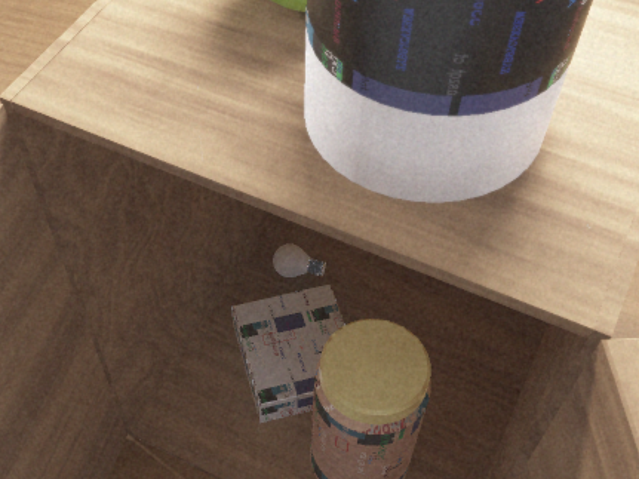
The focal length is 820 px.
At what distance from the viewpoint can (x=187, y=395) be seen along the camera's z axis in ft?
1.868

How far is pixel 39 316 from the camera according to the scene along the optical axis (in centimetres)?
38.1

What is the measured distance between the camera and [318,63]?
27.0cm

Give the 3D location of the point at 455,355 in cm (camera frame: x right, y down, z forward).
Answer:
(9.7, 8.3, 59.8)

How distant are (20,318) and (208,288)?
0.229m

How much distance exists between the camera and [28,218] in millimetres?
351

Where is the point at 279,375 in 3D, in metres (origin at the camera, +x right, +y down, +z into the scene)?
(-0.027, 0.092, 0.550)

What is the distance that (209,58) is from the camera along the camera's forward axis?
328 millimetres

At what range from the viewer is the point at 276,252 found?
0.623 metres

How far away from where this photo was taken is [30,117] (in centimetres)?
31.3

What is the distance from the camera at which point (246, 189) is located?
0.286m
